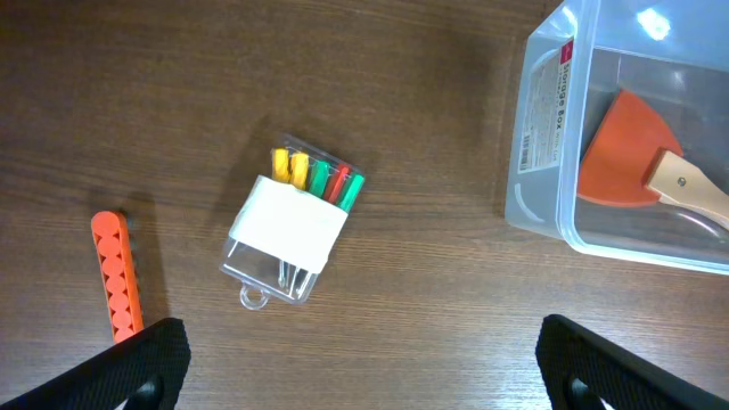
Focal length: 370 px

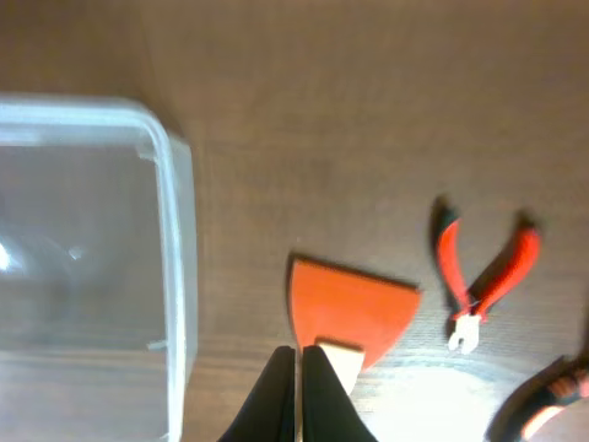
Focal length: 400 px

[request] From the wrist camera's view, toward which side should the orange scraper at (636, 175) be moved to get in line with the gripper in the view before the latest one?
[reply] left
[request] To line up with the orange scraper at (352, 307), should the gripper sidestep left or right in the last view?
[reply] right
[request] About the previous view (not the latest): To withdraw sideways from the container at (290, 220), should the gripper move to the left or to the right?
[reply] right
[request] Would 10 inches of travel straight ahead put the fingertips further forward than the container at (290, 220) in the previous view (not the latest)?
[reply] yes
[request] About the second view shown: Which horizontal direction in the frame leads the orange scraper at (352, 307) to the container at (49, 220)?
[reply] left
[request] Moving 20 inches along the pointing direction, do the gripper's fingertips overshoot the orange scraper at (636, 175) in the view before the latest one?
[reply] yes
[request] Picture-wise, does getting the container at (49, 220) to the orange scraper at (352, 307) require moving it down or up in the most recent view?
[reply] down
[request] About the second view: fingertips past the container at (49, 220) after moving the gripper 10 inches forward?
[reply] yes
